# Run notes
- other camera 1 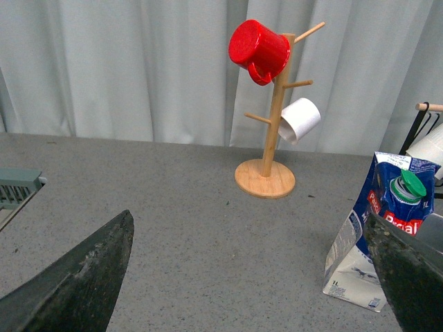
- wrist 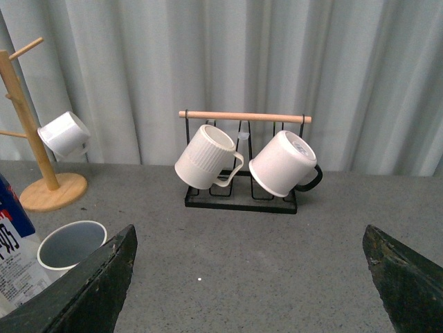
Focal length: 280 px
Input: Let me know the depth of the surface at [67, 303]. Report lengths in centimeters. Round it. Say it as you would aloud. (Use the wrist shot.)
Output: six centimetres
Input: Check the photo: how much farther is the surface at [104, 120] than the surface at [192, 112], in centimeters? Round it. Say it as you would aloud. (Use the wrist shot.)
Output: eleven centimetres
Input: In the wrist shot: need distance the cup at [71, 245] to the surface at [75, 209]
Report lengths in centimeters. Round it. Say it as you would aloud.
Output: twenty centimetres
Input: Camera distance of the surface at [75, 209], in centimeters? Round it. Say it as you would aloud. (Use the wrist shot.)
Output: fifty-five centimetres
